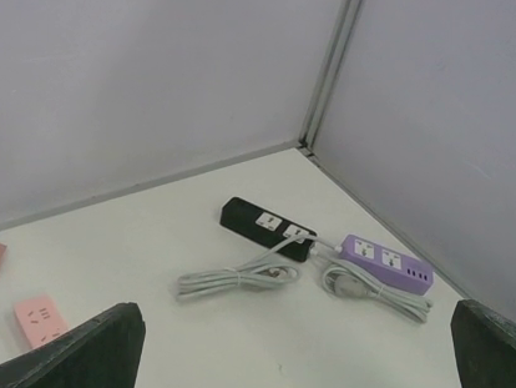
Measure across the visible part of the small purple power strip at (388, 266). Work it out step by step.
True size: about 15.8 cm
Edges: (341, 249), (431, 282)
Size in the image = sqrt((431 - 341)^2 + (282 - 249)^2) = 96 px
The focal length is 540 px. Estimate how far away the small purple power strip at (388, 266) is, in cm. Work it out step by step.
Depth = focal length * true size / size in the image = 540 * 15.8 / 96 = 88.9 cm
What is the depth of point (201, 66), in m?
0.853
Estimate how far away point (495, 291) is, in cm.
97.2
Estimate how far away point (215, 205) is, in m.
0.915
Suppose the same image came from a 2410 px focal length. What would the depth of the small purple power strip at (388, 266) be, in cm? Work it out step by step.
Depth = focal length * true size / size in the image = 2410 * 15.8 / 96 = 396.6 cm
